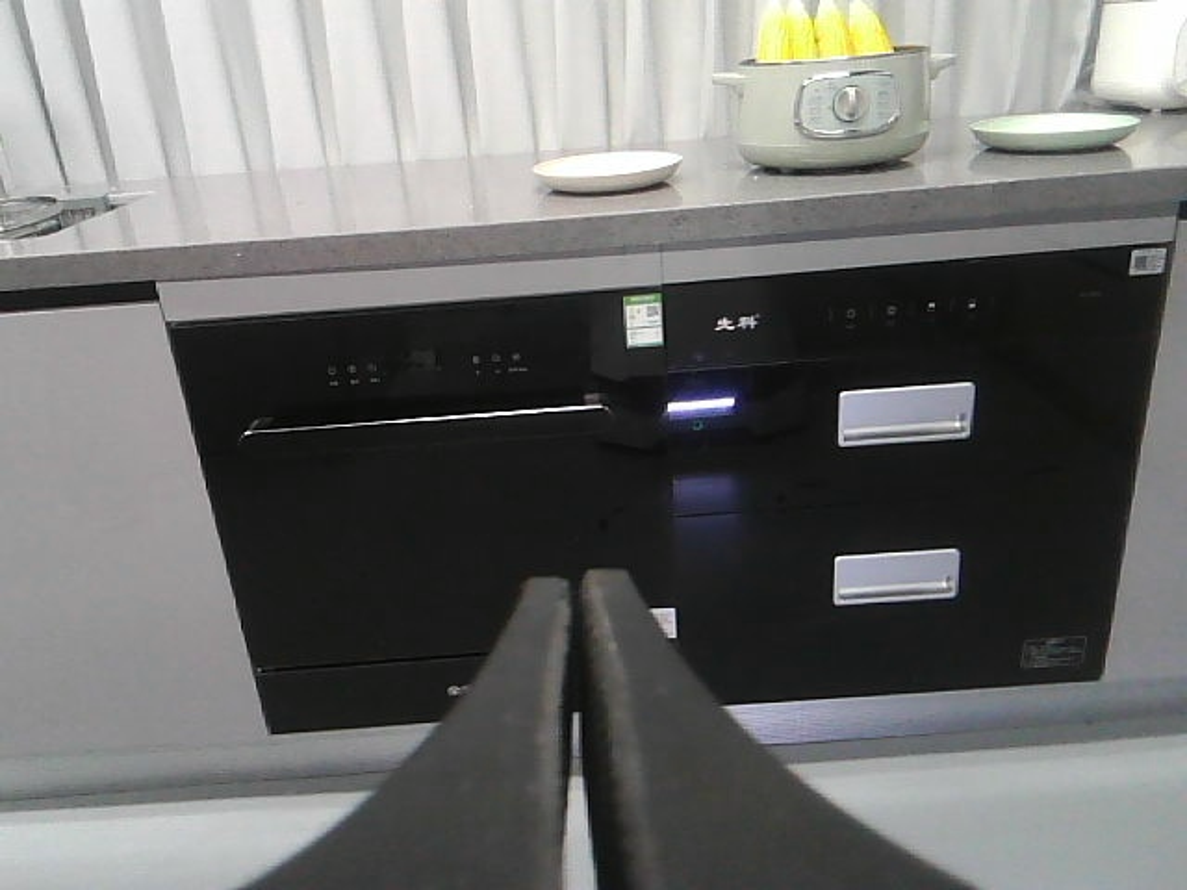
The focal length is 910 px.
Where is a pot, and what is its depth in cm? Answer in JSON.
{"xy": [855, 110], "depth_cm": 106.5}
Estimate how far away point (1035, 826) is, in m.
1.188
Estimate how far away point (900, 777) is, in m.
1.282
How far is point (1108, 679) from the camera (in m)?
1.278
